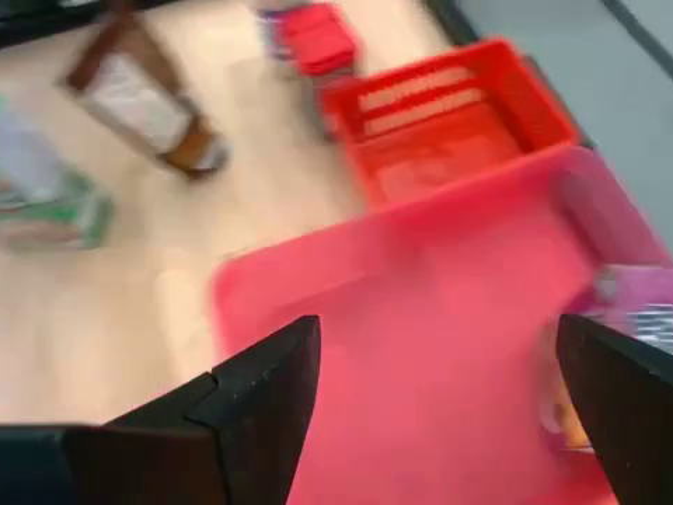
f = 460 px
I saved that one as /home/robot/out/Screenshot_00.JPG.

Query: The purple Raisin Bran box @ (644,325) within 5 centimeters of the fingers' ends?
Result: nope
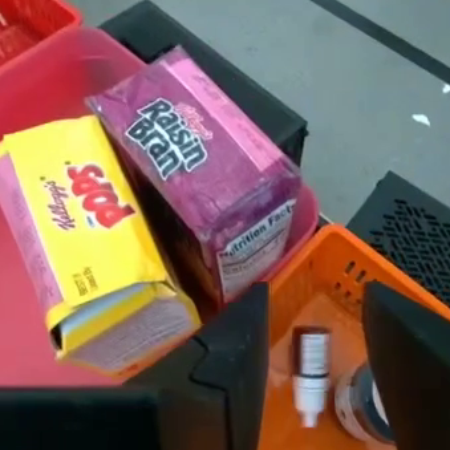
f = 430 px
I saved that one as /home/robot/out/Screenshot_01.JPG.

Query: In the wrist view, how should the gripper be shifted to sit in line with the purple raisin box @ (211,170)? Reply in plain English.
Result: The alignment correction needed for the purple raisin box @ (211,170) in the end effector's frame is 3.0 centimeters left and 2.4 centimeters up.
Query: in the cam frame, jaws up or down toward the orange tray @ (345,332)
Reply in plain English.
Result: Judging by the wrist camera, the tool tip reaches alignment with the orange tray @ (345,332) by moving down.
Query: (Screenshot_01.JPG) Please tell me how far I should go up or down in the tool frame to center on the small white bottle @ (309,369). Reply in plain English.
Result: The up/down move of the end effector in its own frame that lines it up with the small white bottle @ (309,369) is 8.2 centimeters down.
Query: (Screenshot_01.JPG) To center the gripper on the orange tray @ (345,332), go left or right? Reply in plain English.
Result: Relative to the end effector, the orange tray @ (345,332) falls on the right.
